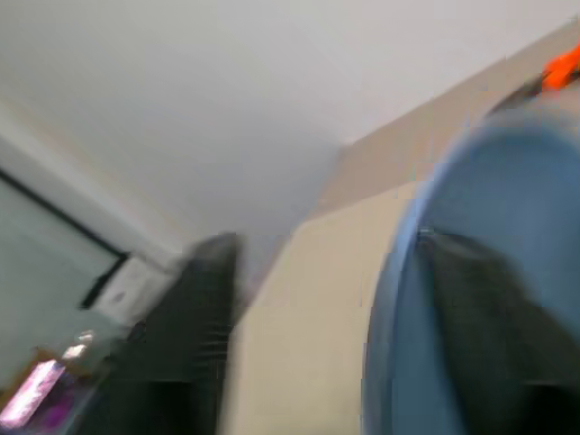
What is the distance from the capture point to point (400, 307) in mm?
94

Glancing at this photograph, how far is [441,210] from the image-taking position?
119 millimetres

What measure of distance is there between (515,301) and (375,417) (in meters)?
0.035

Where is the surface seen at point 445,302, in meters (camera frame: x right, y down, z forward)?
(0.028, 0.015, 0.079)

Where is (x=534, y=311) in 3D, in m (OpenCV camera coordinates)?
(0.039, 0.015, 0.070)

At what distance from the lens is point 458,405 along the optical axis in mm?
71

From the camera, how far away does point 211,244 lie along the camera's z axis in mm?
90

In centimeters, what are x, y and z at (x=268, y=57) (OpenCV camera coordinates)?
(-3.9, -28.6, 79.2)

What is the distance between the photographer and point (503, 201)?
0.139 meters

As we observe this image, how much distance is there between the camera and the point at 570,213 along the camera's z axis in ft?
0.490

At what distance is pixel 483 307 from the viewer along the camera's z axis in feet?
0.237

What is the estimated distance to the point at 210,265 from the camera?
0.082 m

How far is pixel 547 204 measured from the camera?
5.80 inches
